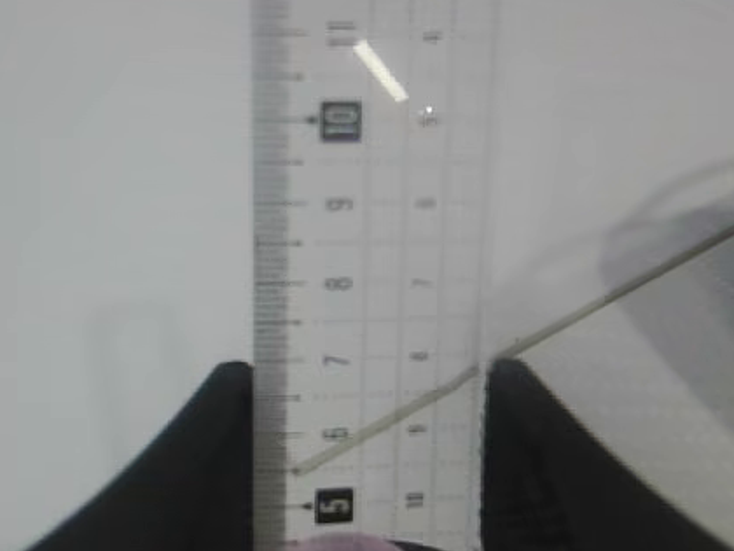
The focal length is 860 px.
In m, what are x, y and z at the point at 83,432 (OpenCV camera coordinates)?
(-0.103, 0.056, 0.317)

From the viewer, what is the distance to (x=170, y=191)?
40.8 centimetres

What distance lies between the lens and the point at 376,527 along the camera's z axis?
12.2cm

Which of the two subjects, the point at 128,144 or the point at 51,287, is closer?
the point at 51,287

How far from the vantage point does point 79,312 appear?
358 millimetres

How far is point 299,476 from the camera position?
11.7 cm

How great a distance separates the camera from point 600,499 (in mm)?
85

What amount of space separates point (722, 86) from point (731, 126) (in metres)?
0.034

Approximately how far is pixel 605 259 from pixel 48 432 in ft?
0.748

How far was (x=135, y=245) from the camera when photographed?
0.383 metres

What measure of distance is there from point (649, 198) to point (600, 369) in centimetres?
10.1

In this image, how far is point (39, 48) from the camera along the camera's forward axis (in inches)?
19.97

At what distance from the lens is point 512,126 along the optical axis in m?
0.427

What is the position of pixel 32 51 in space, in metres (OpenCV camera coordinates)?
(-0.200, -0.134, 0.504)

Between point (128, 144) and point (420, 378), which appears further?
point (128, 144)

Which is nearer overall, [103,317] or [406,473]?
[406,473]

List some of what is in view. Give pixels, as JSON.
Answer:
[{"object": "clear ruler", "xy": [371, 153]}]

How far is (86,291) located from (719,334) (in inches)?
9.99
